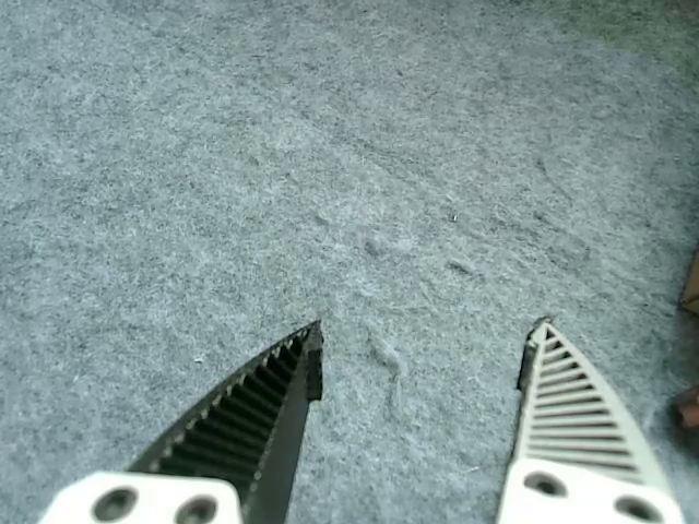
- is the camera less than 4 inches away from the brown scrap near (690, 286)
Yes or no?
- no
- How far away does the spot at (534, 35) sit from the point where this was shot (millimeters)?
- roughly 272 millimeters
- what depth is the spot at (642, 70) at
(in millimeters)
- roughly 263 millimeters
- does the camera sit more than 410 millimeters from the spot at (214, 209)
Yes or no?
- no
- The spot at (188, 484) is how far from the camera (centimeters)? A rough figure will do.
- roughly 8 centimeters
